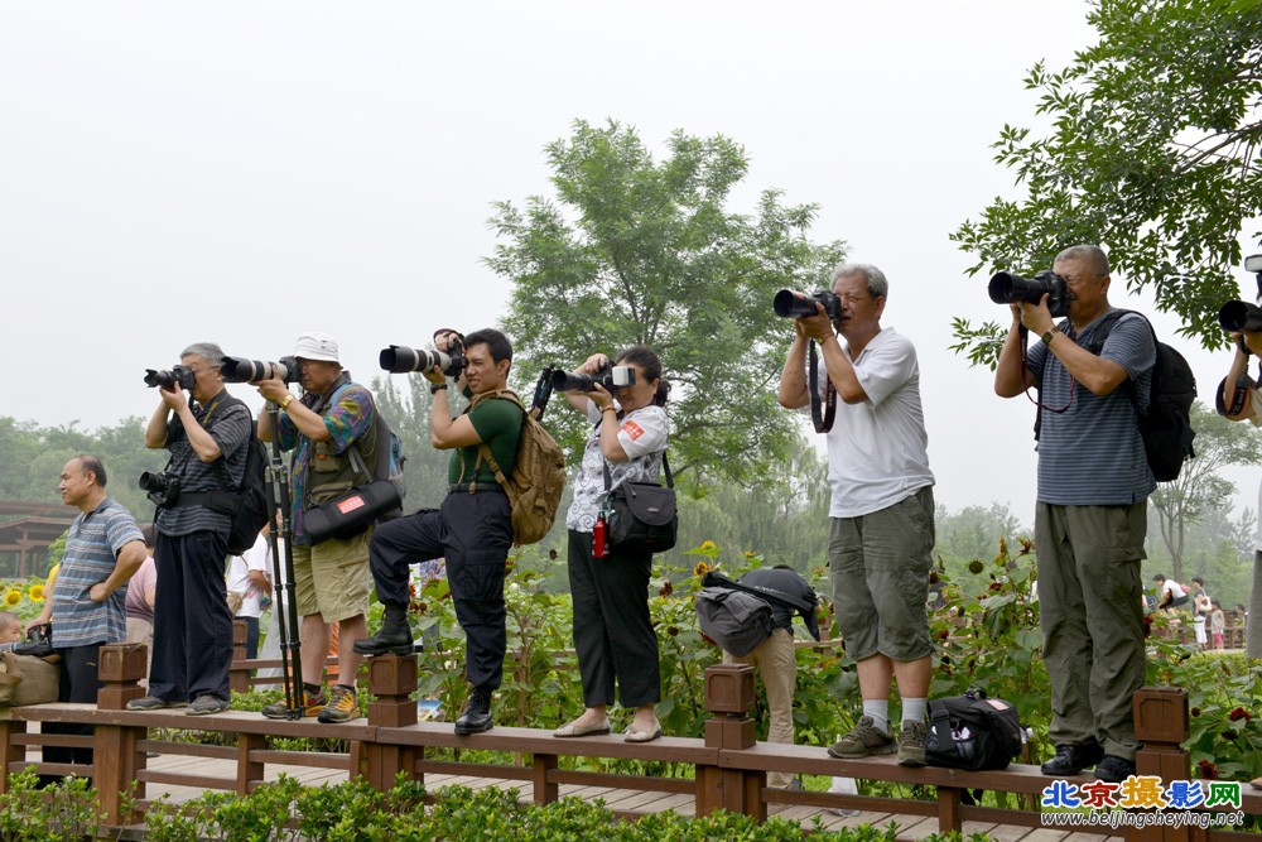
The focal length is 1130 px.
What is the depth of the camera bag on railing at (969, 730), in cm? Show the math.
Opposite edges: (927, 732), (1024, 732)
Real size ≈ 33.0 cm
Size in pixels = 1024 − 927 = 97 px
Distance = focal length × real size / size in pixels = 1130 × 33.0 / 97 = 384.4 cm
